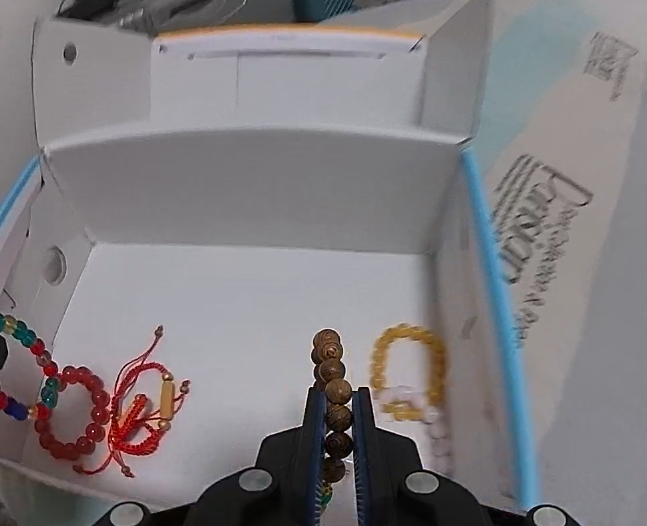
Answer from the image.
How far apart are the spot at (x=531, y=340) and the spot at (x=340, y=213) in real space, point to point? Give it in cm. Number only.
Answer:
18.5
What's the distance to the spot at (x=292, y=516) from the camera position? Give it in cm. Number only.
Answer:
6.6
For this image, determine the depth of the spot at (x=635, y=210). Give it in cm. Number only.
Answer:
39.4
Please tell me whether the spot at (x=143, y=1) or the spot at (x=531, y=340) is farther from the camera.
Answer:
spot at (x=143, y=1)
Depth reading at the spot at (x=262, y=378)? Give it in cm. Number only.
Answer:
28.6
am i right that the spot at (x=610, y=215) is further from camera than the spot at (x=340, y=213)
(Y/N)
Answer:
Y
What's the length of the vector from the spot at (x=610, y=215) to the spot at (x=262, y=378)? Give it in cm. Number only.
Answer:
41.2
